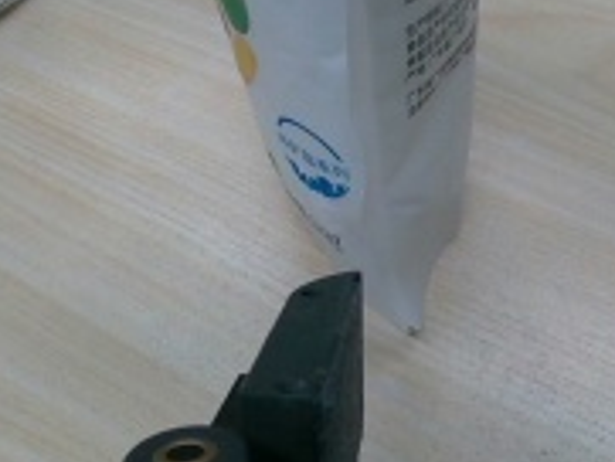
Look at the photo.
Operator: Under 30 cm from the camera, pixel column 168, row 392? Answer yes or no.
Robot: yes
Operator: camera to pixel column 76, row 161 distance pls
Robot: 21.2 cm
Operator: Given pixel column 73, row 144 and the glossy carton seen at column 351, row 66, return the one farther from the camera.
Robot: pixel column 73, row 144
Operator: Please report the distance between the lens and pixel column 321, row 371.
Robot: 7.7 cm
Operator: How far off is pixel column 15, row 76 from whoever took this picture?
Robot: 23.9 cm
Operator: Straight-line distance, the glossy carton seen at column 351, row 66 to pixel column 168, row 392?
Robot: 8.5 cm
